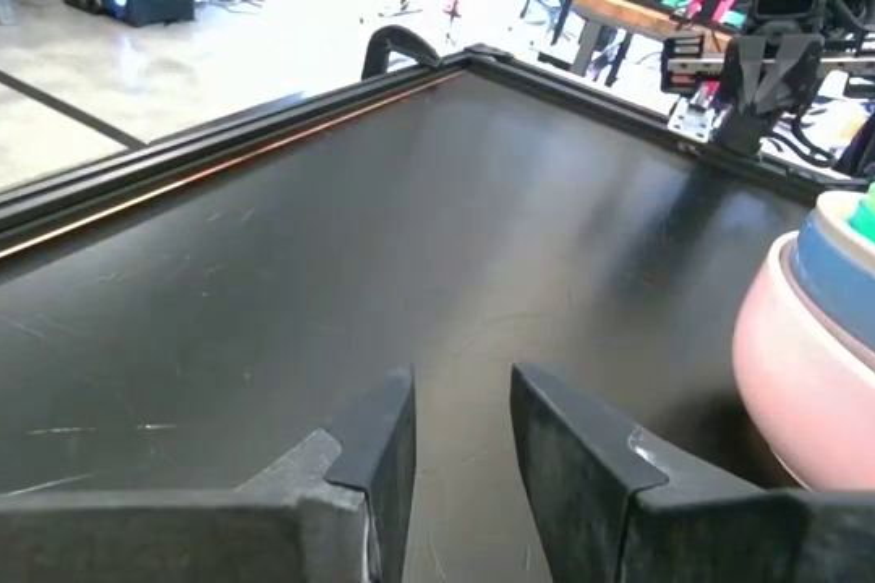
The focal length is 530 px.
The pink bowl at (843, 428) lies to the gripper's right.
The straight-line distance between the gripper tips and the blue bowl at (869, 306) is 18.9 centimetres.
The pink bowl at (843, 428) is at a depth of 20.5 centimetres.
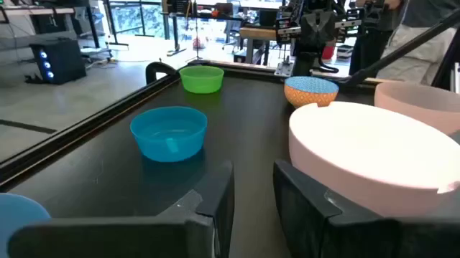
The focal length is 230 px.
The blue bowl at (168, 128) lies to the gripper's left.
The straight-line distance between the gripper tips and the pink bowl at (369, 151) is 28.0 centimetres.
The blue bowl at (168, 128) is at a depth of 41.3 centimetres.
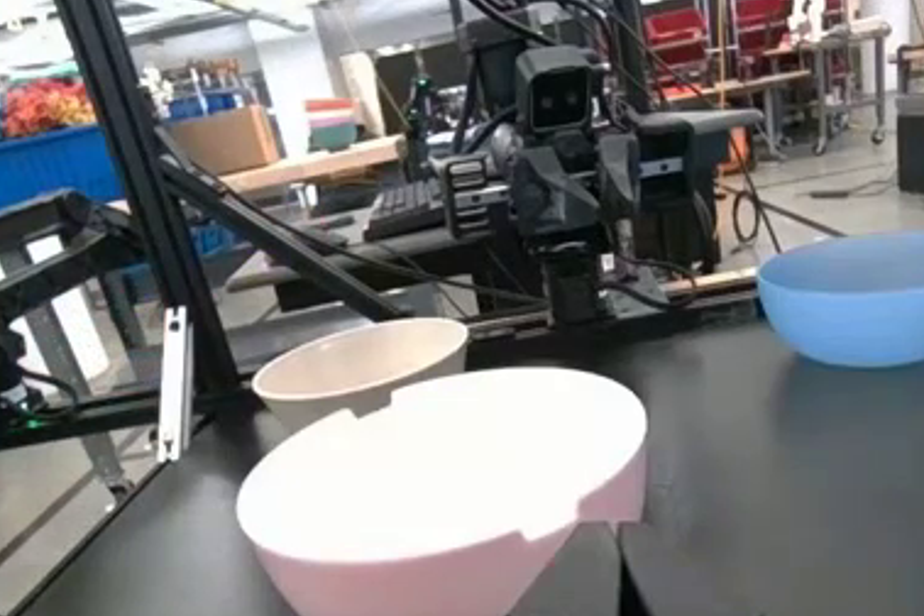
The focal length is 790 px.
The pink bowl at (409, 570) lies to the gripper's left.
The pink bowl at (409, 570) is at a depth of 28.7 centimetres.
